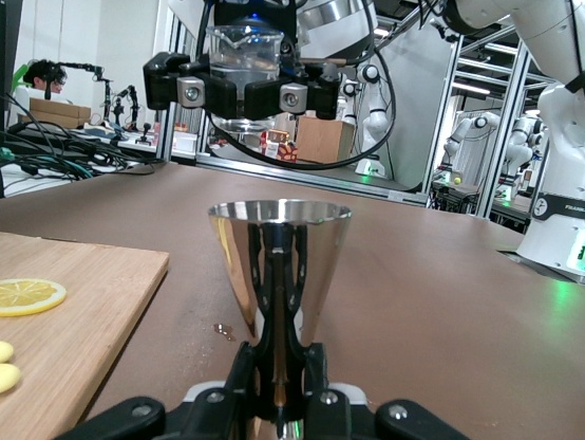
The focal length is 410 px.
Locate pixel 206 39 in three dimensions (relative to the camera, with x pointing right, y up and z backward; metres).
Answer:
(-0.064, 0.135, -0.304)

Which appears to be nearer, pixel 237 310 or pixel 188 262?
pixel 237 310

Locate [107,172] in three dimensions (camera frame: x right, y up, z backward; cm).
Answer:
(-45.5, 11.6, -101.8)

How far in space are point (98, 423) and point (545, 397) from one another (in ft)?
1.159

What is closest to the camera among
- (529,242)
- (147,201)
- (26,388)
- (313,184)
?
(26,388)

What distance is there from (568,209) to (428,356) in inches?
23.45

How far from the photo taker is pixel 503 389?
331 mm

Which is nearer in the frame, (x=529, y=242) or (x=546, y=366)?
(x=546, y=366)

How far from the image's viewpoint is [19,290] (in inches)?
12.29

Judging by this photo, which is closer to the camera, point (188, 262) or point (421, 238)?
point (188, 262)

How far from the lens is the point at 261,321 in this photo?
130mm

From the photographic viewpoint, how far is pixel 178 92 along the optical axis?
0.301 m

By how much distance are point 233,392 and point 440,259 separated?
68.5 centimetres

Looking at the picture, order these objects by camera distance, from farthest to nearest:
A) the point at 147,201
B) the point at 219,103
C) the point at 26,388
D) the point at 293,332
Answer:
the point at 147,201, the point at 219,103, the point at 26,388, the point at 293,332

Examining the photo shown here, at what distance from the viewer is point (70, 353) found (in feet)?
0.828

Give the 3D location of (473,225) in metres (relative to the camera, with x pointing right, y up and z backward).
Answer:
(0.571, -0.018, -1.265)

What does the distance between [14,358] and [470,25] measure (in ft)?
2.107

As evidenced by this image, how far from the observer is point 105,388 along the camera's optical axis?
253mm

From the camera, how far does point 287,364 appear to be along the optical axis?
13.6 centimetres

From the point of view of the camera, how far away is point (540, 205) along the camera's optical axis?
2.692 ft

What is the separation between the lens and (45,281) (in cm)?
33.2

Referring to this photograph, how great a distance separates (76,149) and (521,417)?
116.4cm
